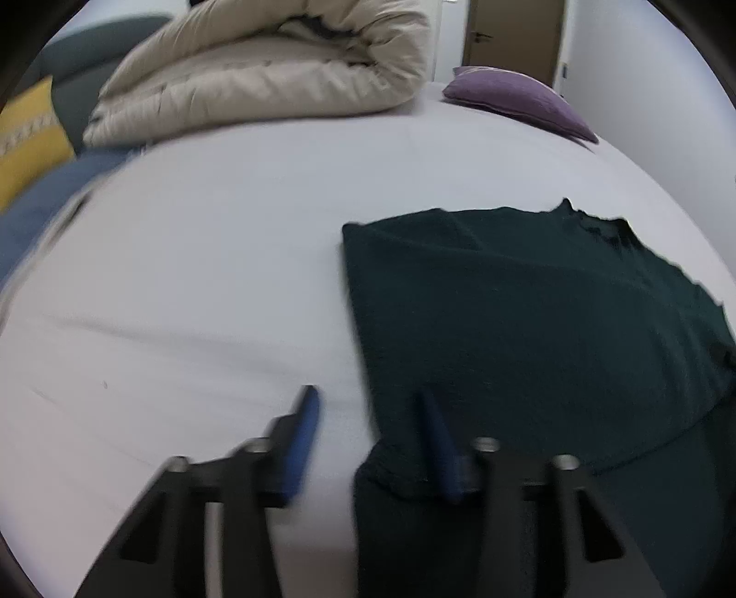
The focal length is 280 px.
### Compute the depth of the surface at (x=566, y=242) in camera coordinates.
18.5 centimeters

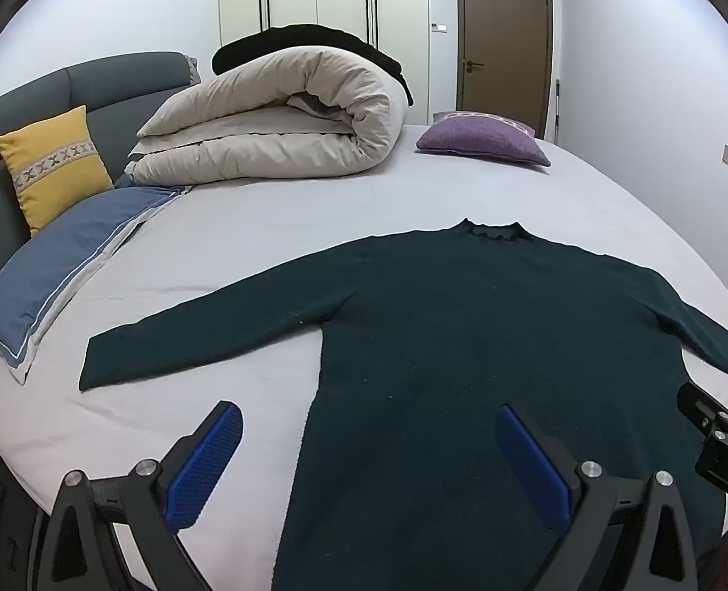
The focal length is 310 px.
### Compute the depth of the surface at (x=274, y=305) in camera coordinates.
33.7 centimeters

